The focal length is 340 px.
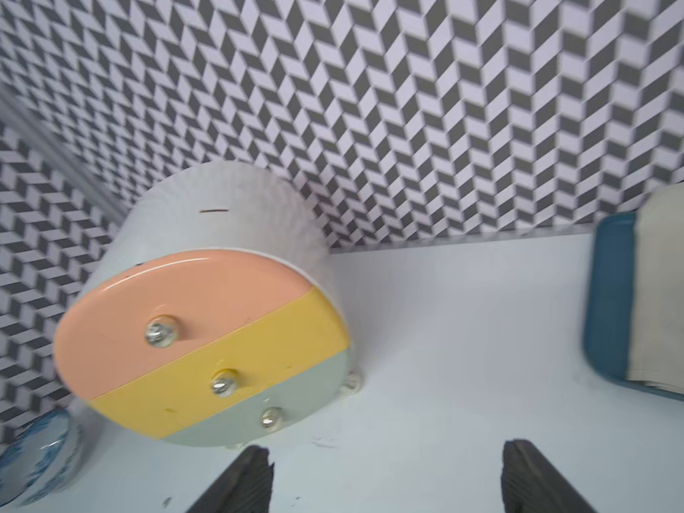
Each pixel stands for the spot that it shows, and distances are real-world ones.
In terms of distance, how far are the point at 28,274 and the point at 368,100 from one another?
25.25 inches

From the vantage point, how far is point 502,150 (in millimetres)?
403

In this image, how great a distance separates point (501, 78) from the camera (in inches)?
13.97

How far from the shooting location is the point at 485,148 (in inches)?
16.03

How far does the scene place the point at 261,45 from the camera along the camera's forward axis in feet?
1.332

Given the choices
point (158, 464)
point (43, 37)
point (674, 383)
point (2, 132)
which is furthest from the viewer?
point (2, 132)

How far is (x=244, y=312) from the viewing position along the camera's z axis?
0.257 metres

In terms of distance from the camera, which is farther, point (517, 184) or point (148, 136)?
point (148, 136)

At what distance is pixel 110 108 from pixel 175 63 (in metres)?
0.168

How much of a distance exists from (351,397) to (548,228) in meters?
0.331

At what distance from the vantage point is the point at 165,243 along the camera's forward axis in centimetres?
24.6

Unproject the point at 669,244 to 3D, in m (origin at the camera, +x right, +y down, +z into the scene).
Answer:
(0.327, -0.011, 0.321)

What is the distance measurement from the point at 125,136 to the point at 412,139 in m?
0.478

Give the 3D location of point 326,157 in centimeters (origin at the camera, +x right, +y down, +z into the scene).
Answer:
(-1.9, -13.2, 48.6)

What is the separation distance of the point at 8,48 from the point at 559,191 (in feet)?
2.631

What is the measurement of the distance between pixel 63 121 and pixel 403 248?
61.1cm

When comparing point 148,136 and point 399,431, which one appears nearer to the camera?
point 399,431

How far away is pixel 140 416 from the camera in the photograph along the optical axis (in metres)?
0.288

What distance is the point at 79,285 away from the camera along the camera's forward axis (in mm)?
673

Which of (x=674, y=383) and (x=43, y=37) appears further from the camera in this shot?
(x=43, y=37)

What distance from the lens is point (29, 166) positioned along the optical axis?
61.9 centimetres

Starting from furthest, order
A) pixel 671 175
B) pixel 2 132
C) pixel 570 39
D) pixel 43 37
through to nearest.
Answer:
pixel 2 132
pixel 43 37
pixel 671 175
pixel 570 39

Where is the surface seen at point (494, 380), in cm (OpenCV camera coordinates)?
(15.6, 11.7, 33.3)
